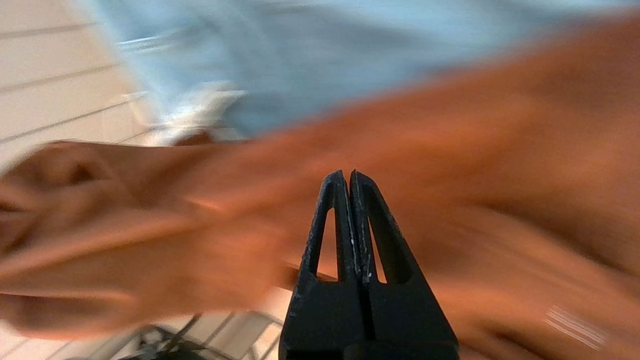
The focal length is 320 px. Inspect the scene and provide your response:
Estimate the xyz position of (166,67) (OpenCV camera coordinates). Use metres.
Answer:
(-0.145, -0.106, 0.298)

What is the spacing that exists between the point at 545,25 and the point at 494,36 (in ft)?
0.081

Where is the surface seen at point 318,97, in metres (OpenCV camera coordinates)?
(-0.003, -0.067, 0.259)

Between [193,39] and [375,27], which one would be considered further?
[193,39]

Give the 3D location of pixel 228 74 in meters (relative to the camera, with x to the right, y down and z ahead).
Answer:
(-0.083, -0.095, 0.286)

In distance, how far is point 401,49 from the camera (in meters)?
0.200

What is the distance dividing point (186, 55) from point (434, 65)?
0.216 meters

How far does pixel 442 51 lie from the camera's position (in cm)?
18.9

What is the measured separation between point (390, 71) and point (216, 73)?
16.2 centimetres

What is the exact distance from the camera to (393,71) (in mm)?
212

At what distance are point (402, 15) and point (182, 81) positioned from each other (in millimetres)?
212

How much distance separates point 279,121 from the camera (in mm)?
285

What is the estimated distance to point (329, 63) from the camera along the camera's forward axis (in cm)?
23.6

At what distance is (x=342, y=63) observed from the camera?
230 mm

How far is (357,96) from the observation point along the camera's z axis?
0.239 meters

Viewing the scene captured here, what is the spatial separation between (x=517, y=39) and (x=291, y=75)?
0.515 feet

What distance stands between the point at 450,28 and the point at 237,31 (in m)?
0.165

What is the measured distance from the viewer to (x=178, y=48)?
0.287m

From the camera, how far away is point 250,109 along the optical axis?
29.6cm
